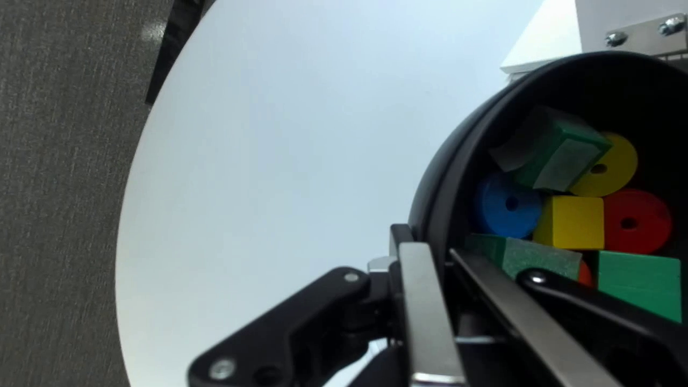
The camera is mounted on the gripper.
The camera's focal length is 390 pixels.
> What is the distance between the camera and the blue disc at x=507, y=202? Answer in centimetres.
18.6 centimetres
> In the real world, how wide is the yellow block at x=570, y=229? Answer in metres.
0.028 metres
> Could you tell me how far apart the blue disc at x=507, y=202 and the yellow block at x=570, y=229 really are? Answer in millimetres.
29 millimetres
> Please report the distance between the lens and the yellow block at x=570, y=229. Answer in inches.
7.0 inches
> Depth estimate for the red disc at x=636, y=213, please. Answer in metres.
0.185 metres
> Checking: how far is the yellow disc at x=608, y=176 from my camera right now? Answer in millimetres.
182 millimetres
